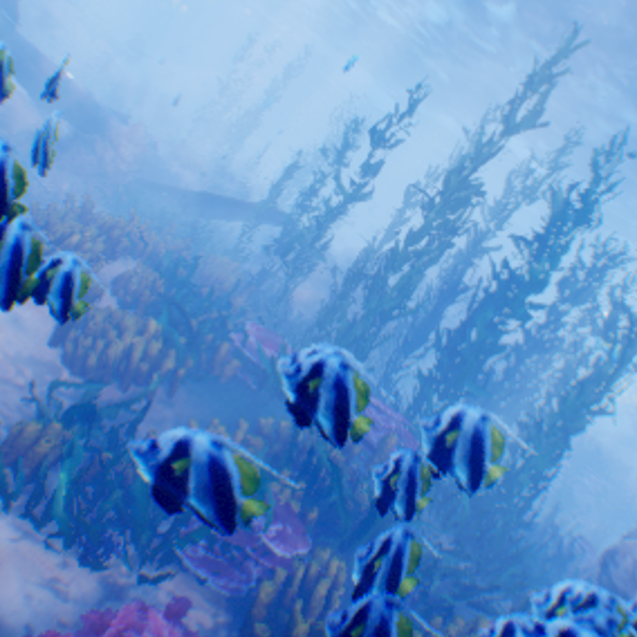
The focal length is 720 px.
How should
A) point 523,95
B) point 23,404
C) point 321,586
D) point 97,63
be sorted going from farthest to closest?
point 97,63 → point 523,95 → point 23,404 → point 321,586

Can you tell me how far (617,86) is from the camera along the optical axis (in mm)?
22839

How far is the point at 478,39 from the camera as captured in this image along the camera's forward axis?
28276mm

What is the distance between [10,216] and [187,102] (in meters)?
55.9

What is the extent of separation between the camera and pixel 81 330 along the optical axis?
10432mm

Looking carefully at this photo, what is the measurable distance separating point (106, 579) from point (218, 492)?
3.71 metres

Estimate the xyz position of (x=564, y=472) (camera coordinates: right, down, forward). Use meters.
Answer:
(8.04, 4.80, 23.54)

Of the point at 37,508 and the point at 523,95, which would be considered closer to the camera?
the point at 37,508

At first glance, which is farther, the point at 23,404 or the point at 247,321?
the point at 247,321

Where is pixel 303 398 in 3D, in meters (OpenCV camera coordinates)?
(-0.06, 0.40, 4.00)

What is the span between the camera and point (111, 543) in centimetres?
759

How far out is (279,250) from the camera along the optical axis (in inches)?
686

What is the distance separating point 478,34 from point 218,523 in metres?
27.7

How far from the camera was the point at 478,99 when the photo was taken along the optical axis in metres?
37.6

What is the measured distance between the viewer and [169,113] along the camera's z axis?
171 feet

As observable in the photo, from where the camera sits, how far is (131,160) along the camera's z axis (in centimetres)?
2035

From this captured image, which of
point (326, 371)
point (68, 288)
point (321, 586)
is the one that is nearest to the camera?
point (326, 371)

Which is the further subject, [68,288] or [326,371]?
[68,288]

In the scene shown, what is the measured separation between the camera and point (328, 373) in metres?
3.95

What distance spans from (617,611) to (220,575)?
4.30m

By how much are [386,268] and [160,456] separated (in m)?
8.43

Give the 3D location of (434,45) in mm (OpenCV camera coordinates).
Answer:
(5816, -13719, 33878)

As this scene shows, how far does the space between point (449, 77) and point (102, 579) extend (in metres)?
35.2
